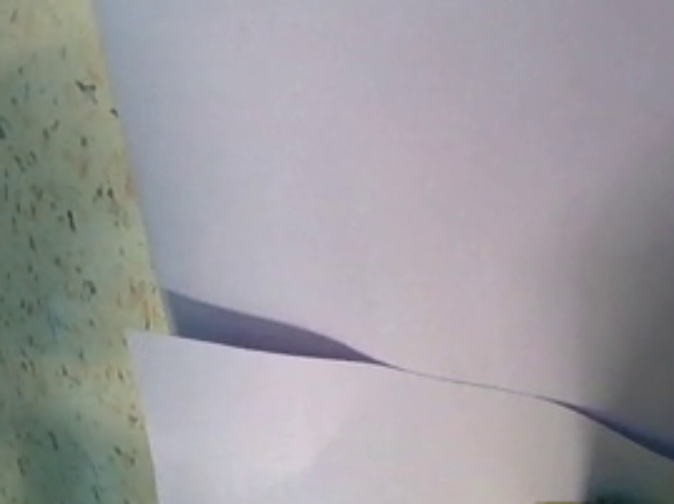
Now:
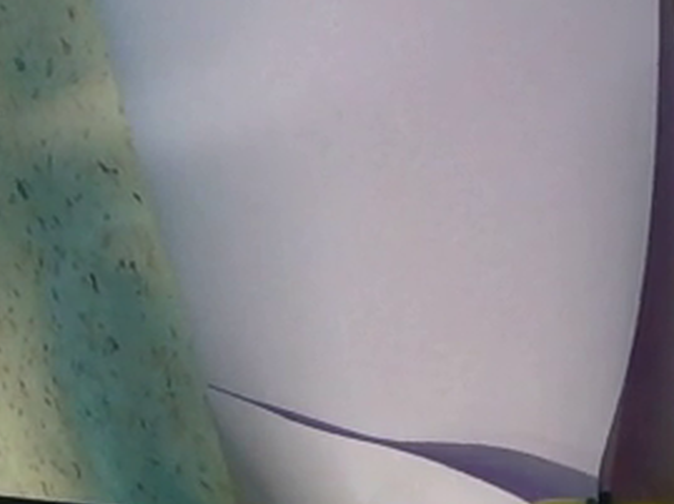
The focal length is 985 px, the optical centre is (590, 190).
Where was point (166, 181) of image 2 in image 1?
[145, 88]
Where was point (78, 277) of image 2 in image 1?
[55, 217]
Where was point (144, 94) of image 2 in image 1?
out of view
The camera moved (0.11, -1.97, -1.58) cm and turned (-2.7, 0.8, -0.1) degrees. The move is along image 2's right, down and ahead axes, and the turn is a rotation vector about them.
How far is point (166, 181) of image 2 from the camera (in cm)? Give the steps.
Same point in image 1: (145, 88)
Lens distortion: small
With the camera's turn undone = (145, 88) rotated by (2.7, -0.8, 0.1) degrees = (126, 39)
Disparity in y = 39 - 181 = -142 px
Pixels from centre = 39 - 190 = -151 px
Depth = (focal length * move down - pixels from centre * move ahead) / disparity = (985 * (-1.97) - (-151) * (-1.58)) / (-142) = (-1940.45 - 238.58) / (-142) = -2179.03 / (-142) = 15.3 cm
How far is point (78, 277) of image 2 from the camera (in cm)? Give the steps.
Same point in image 1: (55, 217)
Lens distortion: small
With the camera's turn undone = (55, 217) rotated by (2.7, -0.8, 0.1) degrees = (37, 170)
Disparity in y = 170 - 277 = -107 px
Pixels from centre = 170 - 190 = -20 px
Depth = (focal length * move down - pixels from centre * move ahead) / disparity = (985 * (-1.97) - (-20) * (-1.58)) / (-107) = (-1940.45 - 31.6) / (-107) = -1972.05 / (-107) = 18.4 cm
